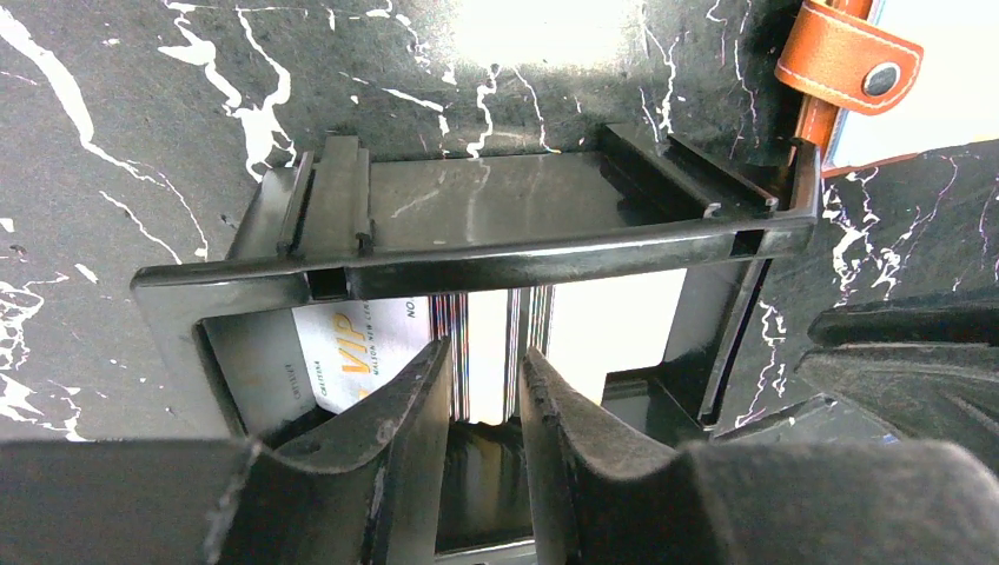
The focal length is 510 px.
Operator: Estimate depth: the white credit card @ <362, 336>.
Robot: 0.157 m
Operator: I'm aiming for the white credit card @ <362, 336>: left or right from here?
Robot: Left
